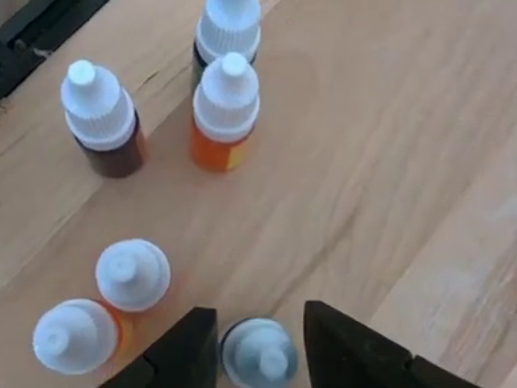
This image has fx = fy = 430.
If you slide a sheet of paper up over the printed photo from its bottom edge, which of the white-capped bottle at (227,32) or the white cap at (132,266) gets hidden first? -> the white cap
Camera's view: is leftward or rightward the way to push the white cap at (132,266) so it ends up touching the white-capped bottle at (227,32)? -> rightward
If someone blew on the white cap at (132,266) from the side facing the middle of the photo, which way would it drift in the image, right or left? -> left
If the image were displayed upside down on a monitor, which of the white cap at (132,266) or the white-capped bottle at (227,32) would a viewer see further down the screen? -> the white-capped bottle
